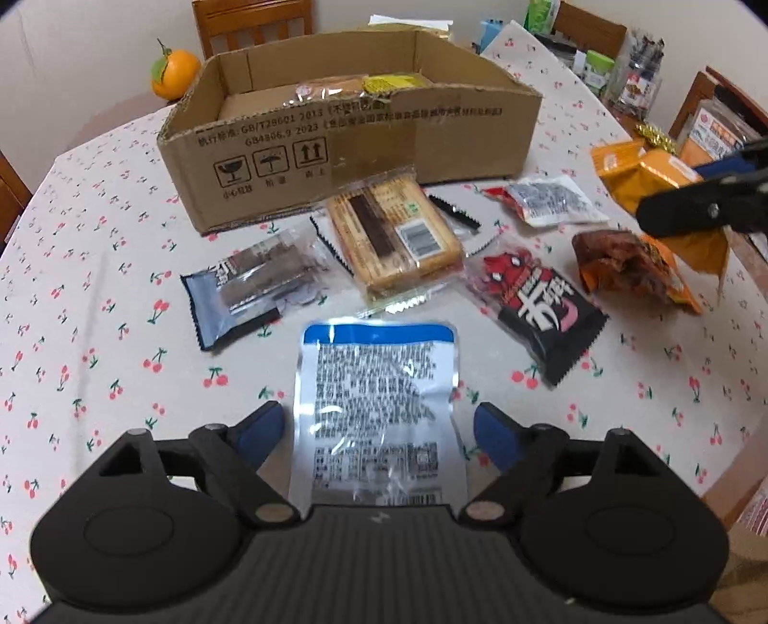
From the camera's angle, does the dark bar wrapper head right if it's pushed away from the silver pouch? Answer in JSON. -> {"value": "no"}
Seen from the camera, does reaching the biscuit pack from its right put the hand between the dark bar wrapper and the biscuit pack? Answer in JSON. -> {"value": "no"}
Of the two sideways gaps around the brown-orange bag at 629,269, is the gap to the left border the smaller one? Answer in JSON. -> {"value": "no"}
